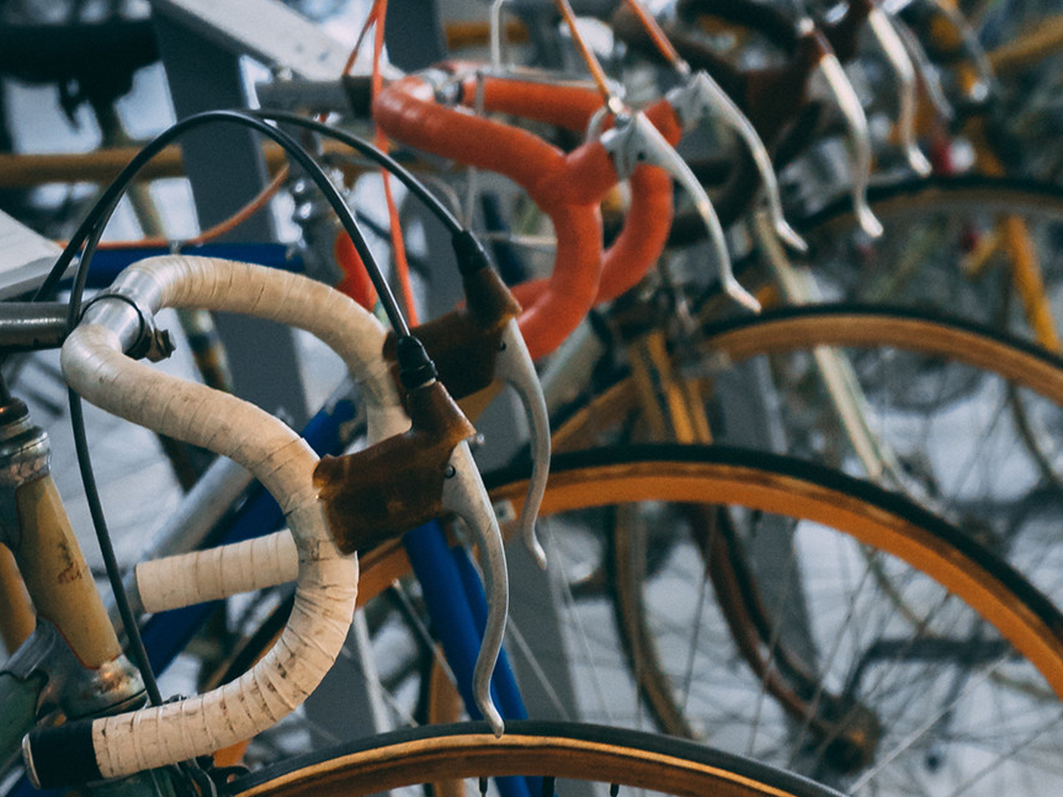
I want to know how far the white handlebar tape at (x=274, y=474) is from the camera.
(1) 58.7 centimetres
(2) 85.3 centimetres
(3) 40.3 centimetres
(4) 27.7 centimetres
2
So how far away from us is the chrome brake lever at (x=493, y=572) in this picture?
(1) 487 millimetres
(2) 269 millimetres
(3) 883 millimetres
3
